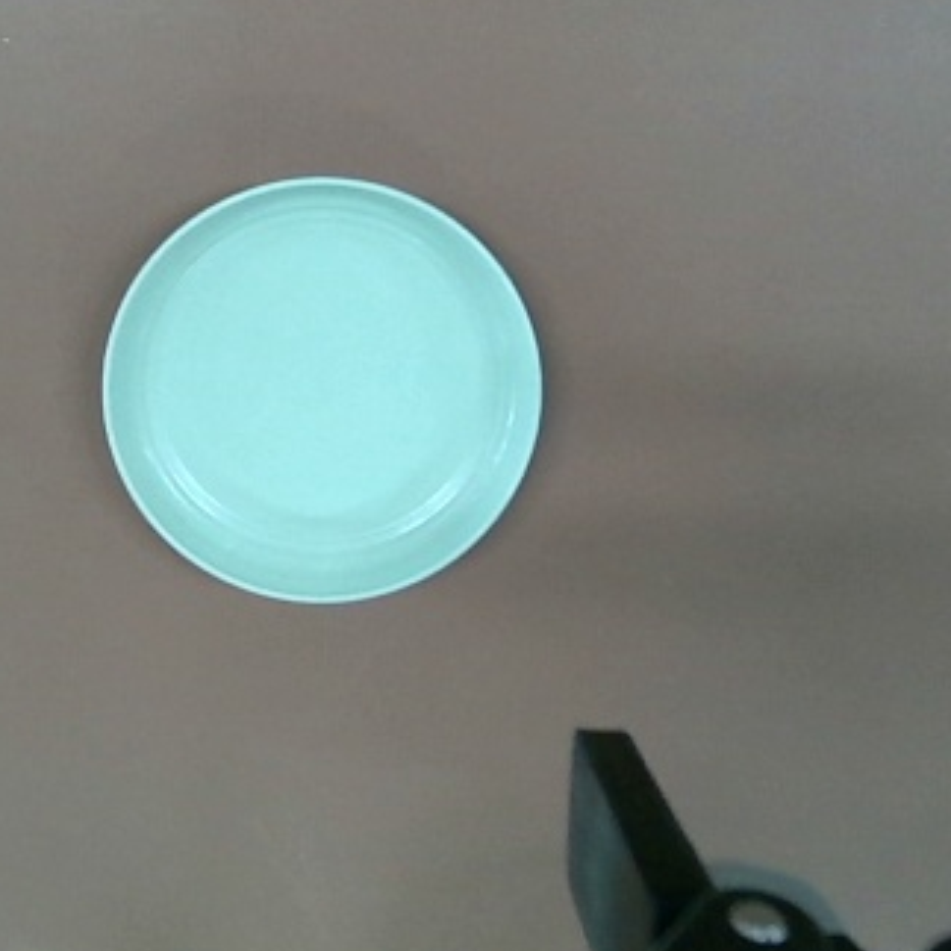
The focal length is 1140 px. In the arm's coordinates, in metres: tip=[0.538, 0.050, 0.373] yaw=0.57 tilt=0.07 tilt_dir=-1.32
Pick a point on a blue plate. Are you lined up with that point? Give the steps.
Blue plate: pixel (325, 378)
Spot straight below the gripper: (309, 322)
Error right in the image ≈ 0.007 m
Error up in the image ≈ -0.027 m
Image right, in the arm's axes = (cos(yaw), sin(yaw)) = (cos(0.57), sin(0.57)) = (0.842, 0.540)
Image up, in the arm's axes = (-sin(yaw), cos(yaw)) = (-0.540, 0.842)
Move = error right * image right + error up * image up = 0.007 * (0.842, 0.540) + (-0.027) * (-0.540, 0.842) = (0.020, -0.019) m
Target = tip + move = (0.538, 0.050) + (0.020, -0.019) = (0.558, 0.031) m
Distance to move = sqrt(0.020^2 + (-0.019)^2) = 0.028 m
Lined up (within 0.02 m)? 0.028 >= 0.02, so no
